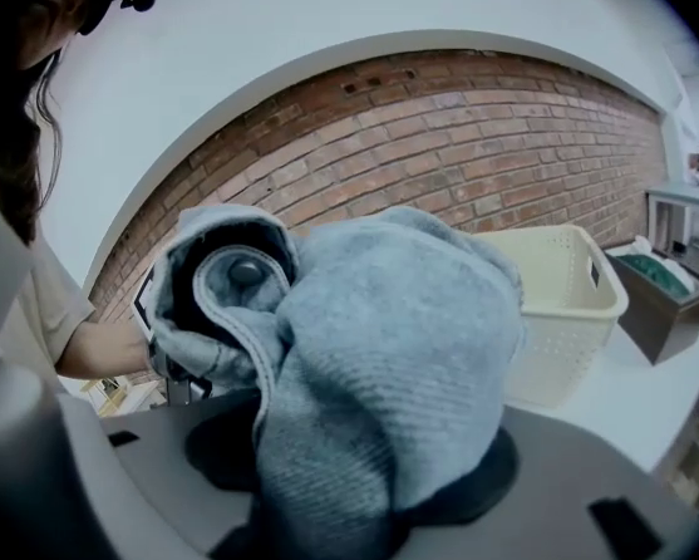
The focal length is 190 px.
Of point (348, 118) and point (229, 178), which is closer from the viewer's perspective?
point (348, 118)

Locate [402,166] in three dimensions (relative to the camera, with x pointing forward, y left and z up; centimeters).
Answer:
(49.1, -14.8, 32.6)

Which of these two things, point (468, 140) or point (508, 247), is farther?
point (468, 140)

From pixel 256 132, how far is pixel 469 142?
0.637 m

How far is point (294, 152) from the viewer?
48.4 cm

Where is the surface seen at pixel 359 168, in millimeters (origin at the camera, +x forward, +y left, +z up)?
(498, -27, 314)

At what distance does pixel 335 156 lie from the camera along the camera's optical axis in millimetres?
488

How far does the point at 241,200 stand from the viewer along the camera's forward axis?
1.721 feet

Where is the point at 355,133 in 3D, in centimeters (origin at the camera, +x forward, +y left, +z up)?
(46.7, -1.6, 41.3)

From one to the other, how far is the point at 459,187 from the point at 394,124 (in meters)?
0.263

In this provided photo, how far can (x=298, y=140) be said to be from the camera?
1.552 ft

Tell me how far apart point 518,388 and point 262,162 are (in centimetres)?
72.5

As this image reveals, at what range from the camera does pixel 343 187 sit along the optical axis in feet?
1.688

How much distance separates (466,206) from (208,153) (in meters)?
0.829

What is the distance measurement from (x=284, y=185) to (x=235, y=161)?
0.608ft

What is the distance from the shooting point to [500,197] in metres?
0.496

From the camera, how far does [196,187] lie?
1.657 feet

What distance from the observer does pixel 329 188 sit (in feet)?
1.703

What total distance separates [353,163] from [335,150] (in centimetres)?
6.4

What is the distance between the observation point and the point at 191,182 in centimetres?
49.9
